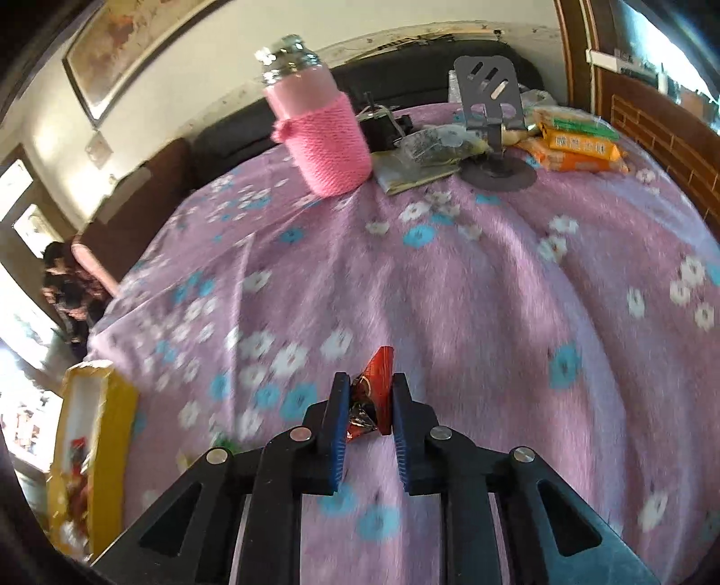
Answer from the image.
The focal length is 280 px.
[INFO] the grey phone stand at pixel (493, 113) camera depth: 7.3in
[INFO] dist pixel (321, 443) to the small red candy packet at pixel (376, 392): 1.6in
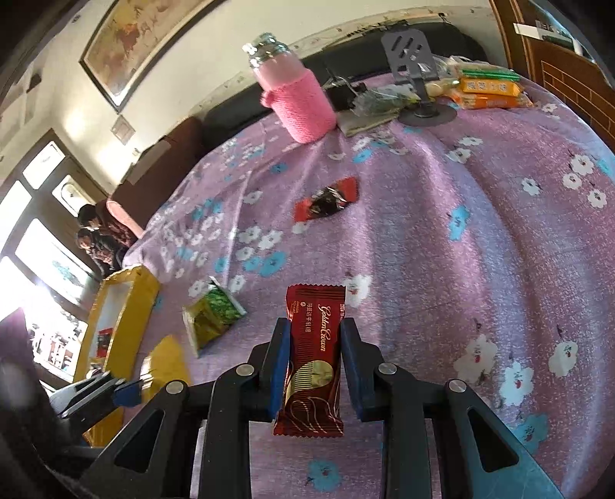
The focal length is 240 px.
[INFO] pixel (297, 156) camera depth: 12.2in
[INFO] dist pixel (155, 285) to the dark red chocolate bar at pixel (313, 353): 11.3in
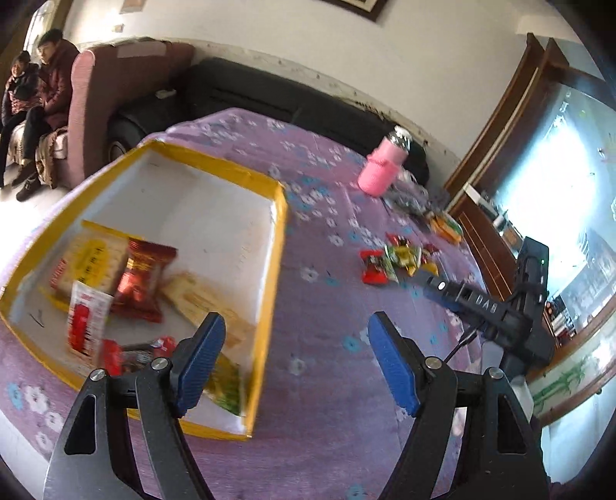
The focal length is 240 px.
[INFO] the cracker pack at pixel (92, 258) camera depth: 6.2in
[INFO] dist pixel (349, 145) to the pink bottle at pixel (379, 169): 42.8in
